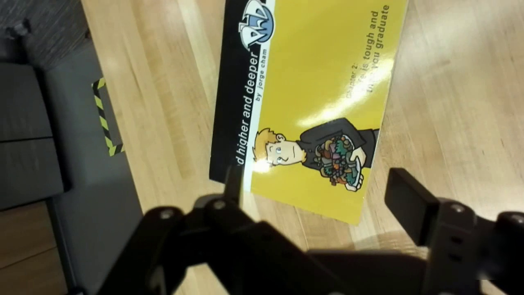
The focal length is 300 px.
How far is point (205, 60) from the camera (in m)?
0.387
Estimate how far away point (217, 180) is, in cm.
38.8
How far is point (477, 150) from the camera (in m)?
0.272
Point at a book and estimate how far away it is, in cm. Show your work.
Position in the image: (310, 48)
Endpoints: (219, 77), (383, 112)
Apparent span = sqrt((383 - 219)^2 + (112 - 77)^2) = 168 px
Actual span ≈ 19.0 cm
Distance = focal length * actual span / apparent span = 300 * 19.0 / 168 = 33.9 cm
